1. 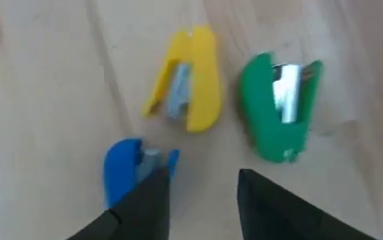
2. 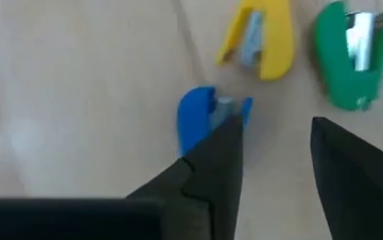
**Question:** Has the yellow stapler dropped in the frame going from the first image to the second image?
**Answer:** No.

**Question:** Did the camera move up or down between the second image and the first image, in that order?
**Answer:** Up.

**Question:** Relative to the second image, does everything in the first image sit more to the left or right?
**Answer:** Left.

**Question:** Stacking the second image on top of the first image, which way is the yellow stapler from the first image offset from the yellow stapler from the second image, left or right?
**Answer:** Left.

